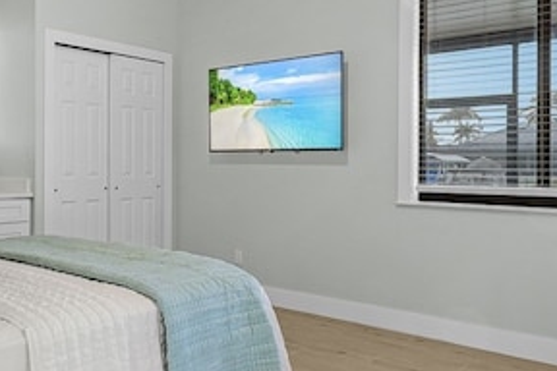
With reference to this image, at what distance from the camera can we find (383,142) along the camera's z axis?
416 cm

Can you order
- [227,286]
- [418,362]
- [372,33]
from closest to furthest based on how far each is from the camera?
[227,286], [418,362], [372,33]

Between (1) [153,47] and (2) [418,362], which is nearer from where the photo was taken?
(2) [418,362]

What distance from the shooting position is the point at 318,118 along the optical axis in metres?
4.28

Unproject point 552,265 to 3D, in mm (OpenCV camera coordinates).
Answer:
(1454, 436, 3621)

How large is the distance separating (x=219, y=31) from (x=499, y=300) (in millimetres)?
2781

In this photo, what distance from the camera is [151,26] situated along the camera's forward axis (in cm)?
486

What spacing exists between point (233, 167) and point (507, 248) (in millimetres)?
2036

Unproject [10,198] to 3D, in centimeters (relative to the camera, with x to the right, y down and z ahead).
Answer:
(-179, 8, 383)

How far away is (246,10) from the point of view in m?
4.70

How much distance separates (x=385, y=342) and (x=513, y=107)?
1571 millimetres

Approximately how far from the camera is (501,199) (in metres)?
3.81

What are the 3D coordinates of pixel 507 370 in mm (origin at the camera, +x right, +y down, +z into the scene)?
(1178, 975, 3474)

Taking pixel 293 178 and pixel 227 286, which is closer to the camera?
pixel 227 286

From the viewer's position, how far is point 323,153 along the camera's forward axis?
440 centimetres

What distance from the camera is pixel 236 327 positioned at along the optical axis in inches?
84.5

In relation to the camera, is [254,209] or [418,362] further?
[254,209]

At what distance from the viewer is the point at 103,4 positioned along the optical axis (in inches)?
174

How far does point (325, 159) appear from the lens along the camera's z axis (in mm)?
4386

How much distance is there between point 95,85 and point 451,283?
2.78 metres

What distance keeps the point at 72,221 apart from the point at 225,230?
4.09 feet

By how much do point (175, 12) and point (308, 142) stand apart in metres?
1.77

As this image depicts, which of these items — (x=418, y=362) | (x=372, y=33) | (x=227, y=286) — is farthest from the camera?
(x=372, y=33)
